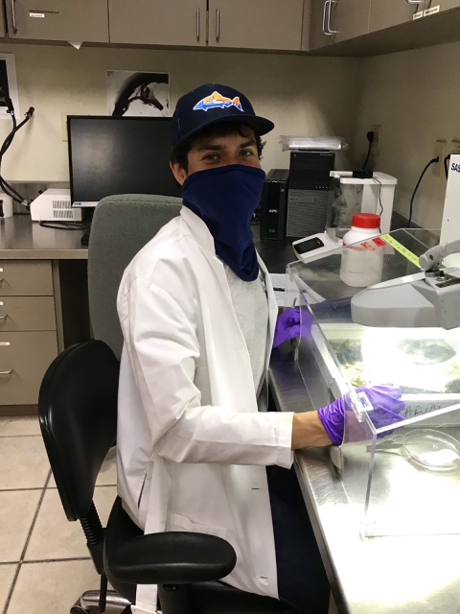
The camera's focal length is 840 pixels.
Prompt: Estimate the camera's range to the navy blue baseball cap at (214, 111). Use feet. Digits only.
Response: 6.4

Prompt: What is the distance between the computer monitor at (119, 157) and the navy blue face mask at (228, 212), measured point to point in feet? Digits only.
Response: 5.5

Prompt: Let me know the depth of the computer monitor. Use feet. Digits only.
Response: 11.7

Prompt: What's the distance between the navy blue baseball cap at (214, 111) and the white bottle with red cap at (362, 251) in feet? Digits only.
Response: 1.9

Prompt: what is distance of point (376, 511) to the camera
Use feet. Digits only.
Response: 5.4

